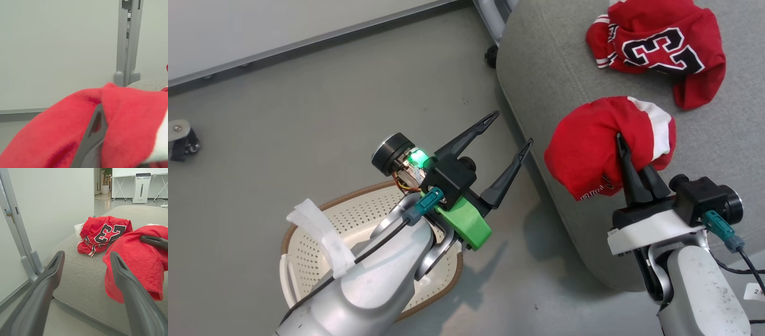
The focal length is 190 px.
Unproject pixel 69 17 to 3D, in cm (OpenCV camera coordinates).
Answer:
(-4.5, -21.2, 61.7)

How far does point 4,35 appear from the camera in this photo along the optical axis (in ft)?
2.10

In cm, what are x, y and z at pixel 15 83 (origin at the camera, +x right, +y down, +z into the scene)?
(-25.3, -0.1, 72.6)

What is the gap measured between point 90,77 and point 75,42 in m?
0.15

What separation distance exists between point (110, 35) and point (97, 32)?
1.90 inches

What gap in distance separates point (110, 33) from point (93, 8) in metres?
0.10

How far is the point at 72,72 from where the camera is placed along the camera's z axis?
27.93 inches

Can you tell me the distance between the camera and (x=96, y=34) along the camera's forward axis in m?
0.64

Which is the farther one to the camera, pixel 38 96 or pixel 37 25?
pixel 38 96

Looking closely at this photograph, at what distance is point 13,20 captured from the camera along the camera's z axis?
2.031ft

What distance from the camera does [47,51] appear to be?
670mm

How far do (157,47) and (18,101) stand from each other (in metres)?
0.57

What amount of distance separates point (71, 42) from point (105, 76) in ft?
0.59

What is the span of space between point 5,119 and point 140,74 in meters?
0.60

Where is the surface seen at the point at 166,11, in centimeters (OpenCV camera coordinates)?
(27.3, -24.0, 60.5)

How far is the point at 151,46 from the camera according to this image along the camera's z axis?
2.174ft

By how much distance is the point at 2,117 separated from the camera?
856 mm

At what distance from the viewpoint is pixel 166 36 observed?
2.113ft

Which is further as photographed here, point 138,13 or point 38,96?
point 38,96

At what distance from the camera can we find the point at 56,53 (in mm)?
673
